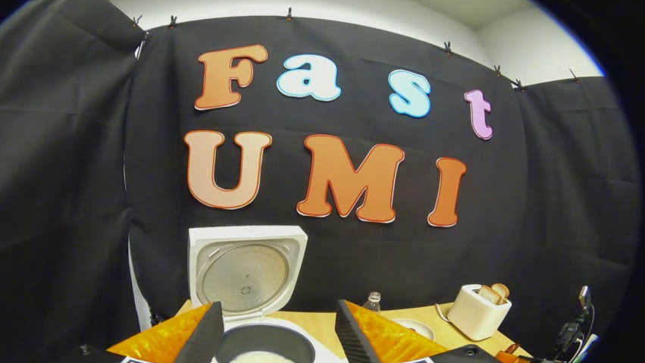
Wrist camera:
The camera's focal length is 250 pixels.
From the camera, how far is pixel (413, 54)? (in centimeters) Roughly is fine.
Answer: approx. 89cm
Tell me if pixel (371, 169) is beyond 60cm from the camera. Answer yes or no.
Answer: yes
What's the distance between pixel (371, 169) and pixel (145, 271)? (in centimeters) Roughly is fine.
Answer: approx. 102cm
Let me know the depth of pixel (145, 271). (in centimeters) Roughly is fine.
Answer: approx. 75cm
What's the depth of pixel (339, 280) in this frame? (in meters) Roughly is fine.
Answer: approx. 0.83m
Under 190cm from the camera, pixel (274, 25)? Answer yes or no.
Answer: yes
